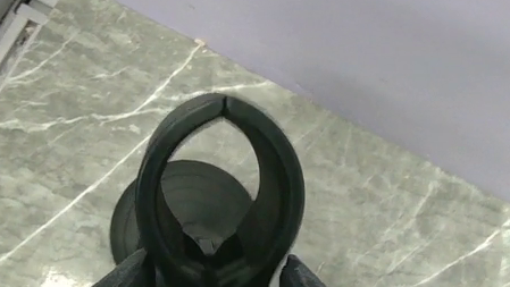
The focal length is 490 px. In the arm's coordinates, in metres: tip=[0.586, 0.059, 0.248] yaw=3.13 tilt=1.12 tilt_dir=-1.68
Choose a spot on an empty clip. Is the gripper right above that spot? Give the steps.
Empty clip: pixel (283, 172)
Where the gripper would land: (218, 261)
Offset right in the image ≈ 0.012 m
Offset up in the image ≈ 0.019 m
Image right, in the arm's axes = (cos(yaw), sin(yaw)) = (cos(3.13), sin(3.13)) = (-1.000, 0.012)
Image up, in the arm's axes = (-sin(yaw), cos(yaw)) = (-0.012, -1.000)
Move = offset right * image right + offset up * image up = 0.012 * (-1.000, 0.012) + 0.019 * (-0.012, -1.000) = (-0.012, -0.019) m
Goal = tip + move = (0.586, 0.059) + (-0.012, -0.019) = (0.574, 0.040) m
Length of the move = sqrt((-0.012)^2 + (-0.019)^2) = 0.022 m
Lined up (within 0.02 m)? 0.022 >= 0.02, so no
